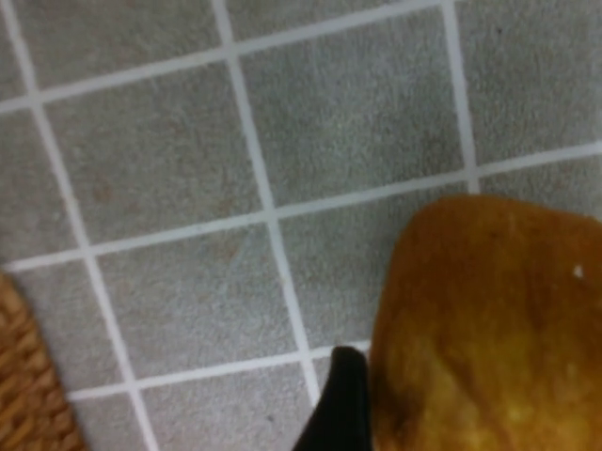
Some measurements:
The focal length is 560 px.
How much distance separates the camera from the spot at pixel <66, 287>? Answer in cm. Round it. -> 18 cm
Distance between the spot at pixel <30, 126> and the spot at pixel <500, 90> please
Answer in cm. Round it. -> 13 cm
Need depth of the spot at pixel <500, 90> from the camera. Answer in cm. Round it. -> 16 cm
